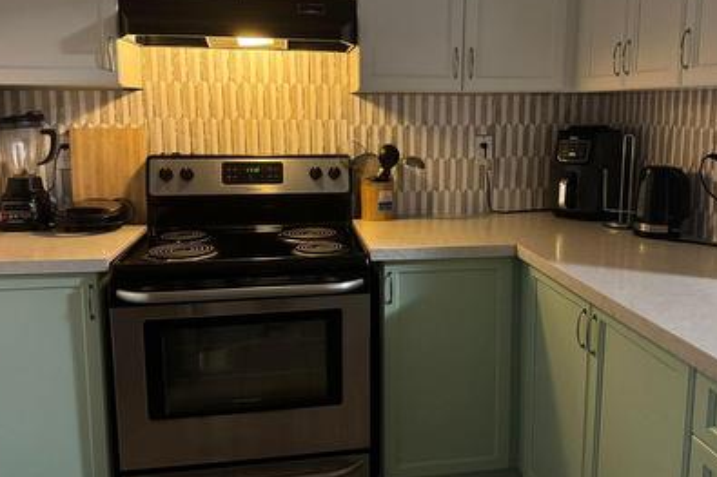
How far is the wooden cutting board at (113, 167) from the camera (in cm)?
237.5
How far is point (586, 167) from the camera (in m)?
2.404
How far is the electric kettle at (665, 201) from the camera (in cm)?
209.6
